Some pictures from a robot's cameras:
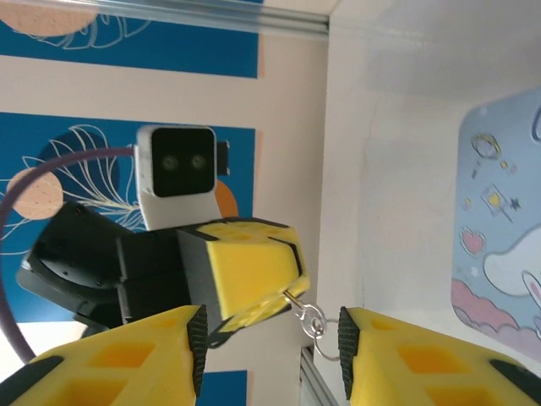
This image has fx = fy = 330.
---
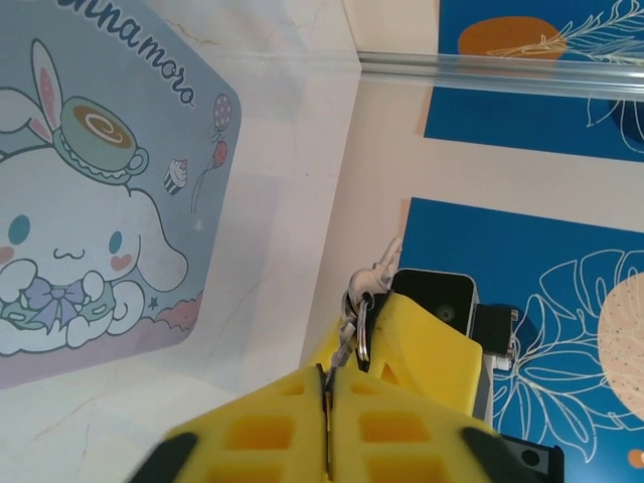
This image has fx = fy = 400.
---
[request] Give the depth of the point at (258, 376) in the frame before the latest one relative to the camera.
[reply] 29.5 inches, roughly.
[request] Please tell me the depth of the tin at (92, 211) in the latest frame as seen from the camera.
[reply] Its depth is about 5.1 inches.
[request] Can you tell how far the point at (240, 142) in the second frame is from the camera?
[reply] Roughly 14.0 inches.
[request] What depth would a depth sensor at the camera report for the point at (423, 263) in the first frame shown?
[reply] Maybe 13.7 inches.
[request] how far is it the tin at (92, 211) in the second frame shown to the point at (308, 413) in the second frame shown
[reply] Looks like 4.1 inches.
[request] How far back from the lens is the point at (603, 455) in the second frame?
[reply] It's about 23.0 inches away.
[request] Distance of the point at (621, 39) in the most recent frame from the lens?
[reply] Depth: 22.1 inches.
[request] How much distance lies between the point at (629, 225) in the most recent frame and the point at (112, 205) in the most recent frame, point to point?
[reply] roughly 28.8 inches
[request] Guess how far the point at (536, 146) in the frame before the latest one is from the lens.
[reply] Its depth is about 6.1 inches.
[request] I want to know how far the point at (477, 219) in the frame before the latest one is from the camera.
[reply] Estimated at 7.4 inches.
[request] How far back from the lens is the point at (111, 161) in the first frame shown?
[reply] Its depth is about 26.4 inches.
